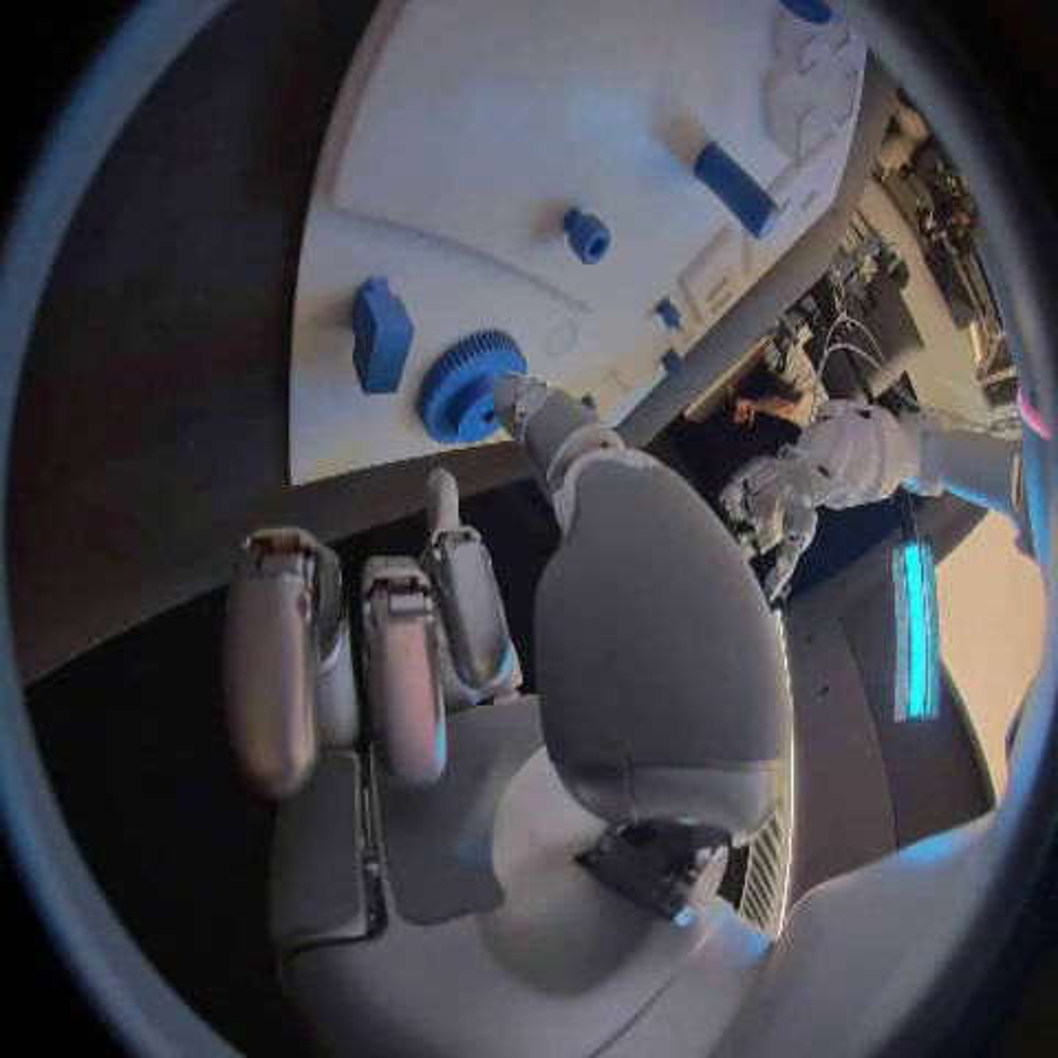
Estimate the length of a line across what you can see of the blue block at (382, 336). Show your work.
Physical span ≈ 3.1 cm
Opposite edges: (382, 278), (382, 393)
Apparent span = 393 - 278 = 115 px
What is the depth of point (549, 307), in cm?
13.5
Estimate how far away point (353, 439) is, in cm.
13.2
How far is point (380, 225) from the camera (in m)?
0.064
